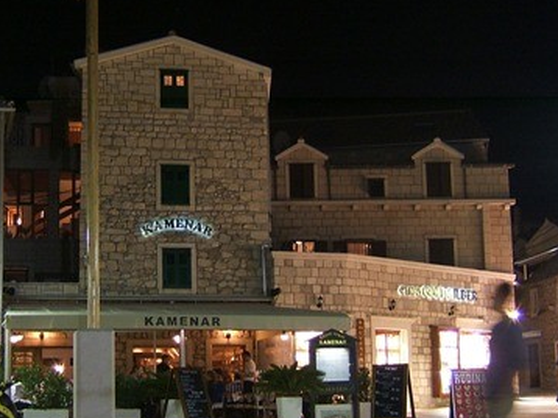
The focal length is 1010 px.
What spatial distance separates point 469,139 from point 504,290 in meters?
31.0

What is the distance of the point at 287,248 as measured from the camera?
117 feet

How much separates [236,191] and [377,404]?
1075cm

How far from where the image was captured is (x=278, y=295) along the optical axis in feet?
90.5

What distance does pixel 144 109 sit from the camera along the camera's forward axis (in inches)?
1091

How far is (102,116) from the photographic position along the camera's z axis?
89.6 ft

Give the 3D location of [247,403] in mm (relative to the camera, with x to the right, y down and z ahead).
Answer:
(-651, 3966, 20456)

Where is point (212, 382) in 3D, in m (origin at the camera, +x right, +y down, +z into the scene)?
(-1.41, 3.71, 21.32)

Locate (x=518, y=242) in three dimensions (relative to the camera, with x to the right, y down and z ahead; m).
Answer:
(12.32, 1.76, 53.13)

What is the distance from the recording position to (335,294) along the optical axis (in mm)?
29135

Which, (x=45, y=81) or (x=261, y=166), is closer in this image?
(x=261, y=166)

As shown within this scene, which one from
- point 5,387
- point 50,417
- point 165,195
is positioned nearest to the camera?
point 5,387

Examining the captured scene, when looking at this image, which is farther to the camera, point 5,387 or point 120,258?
point 120,258

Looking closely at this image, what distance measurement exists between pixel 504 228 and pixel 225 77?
13.3 meters

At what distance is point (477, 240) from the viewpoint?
36390mm

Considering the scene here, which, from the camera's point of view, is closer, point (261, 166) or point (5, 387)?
point (5, 387)

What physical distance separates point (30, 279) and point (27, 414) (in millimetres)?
16860

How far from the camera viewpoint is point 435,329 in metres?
32.5

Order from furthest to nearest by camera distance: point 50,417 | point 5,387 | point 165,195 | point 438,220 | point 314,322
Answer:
point 438,220, point 165,195, point 314,322, point 50,417, point 5,387

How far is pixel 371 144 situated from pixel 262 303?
1415 cm

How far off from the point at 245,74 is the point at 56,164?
10.0 metres

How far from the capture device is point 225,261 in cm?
2731

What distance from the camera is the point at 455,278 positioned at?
33641mm
